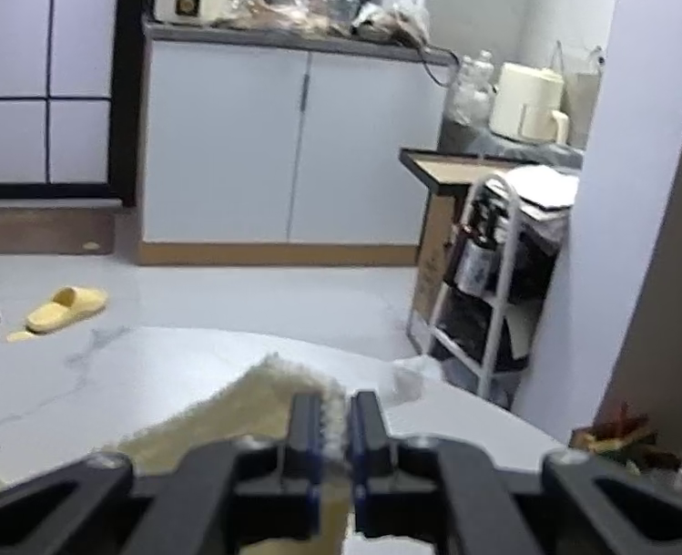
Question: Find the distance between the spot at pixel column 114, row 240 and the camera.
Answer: approximately 234 cm

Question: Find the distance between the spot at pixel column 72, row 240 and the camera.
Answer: approximately 228 cm

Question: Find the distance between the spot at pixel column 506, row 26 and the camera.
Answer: approximately 268 cm

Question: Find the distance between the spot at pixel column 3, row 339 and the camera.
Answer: approximately 168 cm

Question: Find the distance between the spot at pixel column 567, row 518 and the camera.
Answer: approximately 8 cm

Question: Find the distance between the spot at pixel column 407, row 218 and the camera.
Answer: approximately 238 cm

